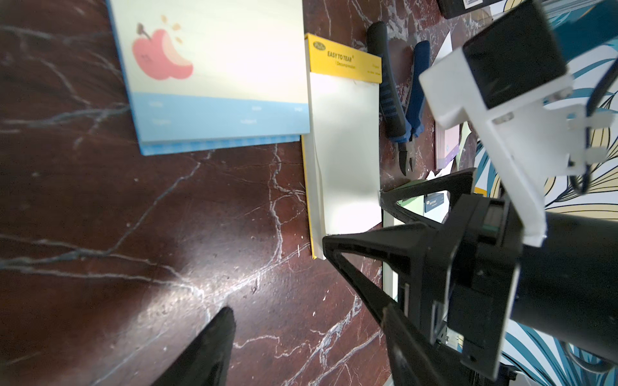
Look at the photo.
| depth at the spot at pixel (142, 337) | 102 mm. |
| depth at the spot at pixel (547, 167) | 106 mm. |
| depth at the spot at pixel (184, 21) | 88 mm. |
